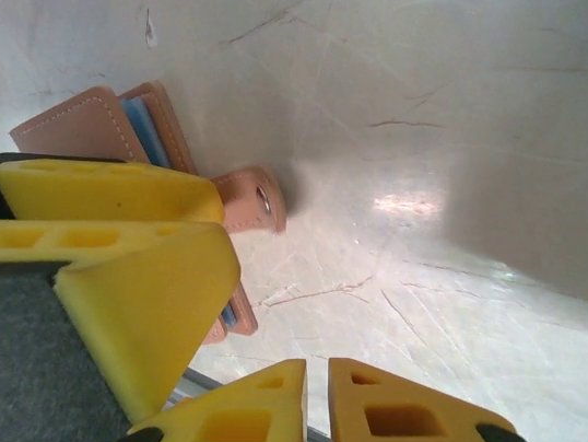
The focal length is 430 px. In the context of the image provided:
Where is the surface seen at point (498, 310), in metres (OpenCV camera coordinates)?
(0.051, 0.022, 0.105)

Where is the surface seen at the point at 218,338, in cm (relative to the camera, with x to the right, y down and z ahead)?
(-3.3, 5.1, 18.9)

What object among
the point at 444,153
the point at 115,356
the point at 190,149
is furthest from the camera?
the point at 190,149

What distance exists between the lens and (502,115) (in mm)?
85

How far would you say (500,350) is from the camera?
4.30 inches

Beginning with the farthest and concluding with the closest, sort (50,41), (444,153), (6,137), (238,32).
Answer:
(6,137), (50,41), (238,32), (444,153)

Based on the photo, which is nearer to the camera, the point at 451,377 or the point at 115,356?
the point at 115,356

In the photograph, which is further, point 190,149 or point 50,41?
point 50,41

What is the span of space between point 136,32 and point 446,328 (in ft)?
0.45

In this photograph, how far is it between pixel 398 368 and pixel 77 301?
10.1 centimetres

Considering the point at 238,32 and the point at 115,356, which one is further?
the point at 238,32

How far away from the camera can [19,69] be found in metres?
0.21

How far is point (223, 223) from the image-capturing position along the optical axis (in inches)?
6.01

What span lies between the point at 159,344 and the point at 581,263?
87 millimetres

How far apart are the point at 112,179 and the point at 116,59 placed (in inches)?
2.23

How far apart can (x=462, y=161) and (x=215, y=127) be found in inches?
3.15

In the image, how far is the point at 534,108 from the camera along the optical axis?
0.267ft

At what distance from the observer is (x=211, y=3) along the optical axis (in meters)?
0.12

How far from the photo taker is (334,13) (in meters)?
0.10

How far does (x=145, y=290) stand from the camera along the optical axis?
0.08 metres

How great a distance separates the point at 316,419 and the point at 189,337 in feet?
0.37

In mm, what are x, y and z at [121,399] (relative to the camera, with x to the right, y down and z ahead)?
(-30, 31, 75)

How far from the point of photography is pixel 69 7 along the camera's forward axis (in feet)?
0.53
